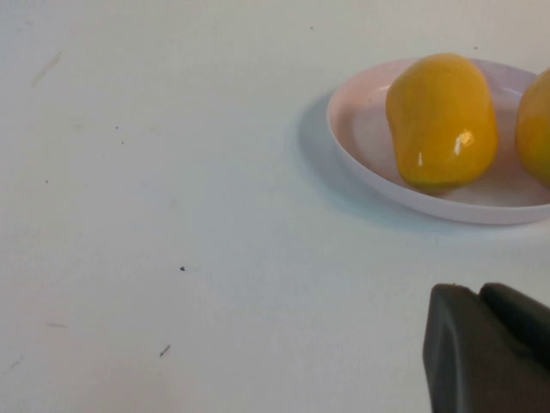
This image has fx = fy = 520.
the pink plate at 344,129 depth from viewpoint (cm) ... 37.2
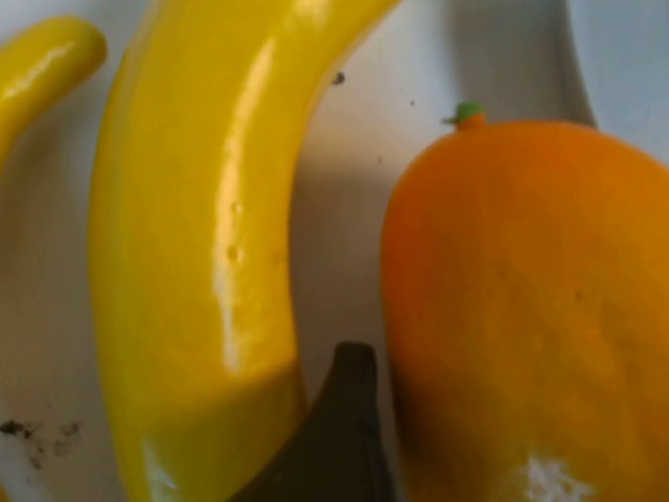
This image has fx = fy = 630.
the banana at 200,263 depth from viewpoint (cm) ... 9.9
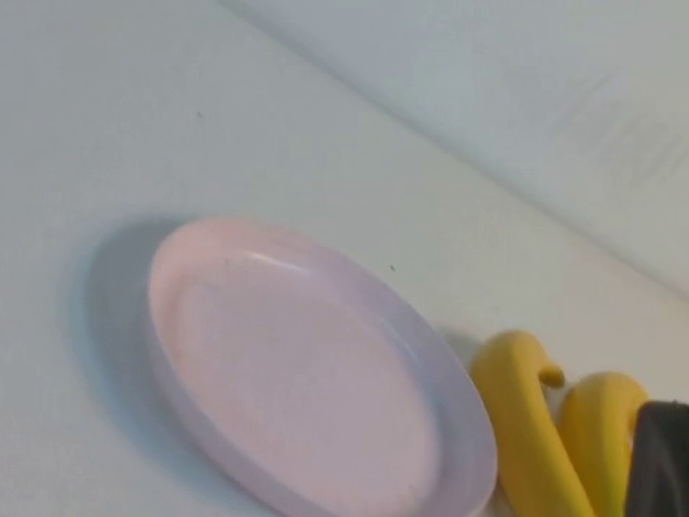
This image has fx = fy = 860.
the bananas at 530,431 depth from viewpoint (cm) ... 41.1
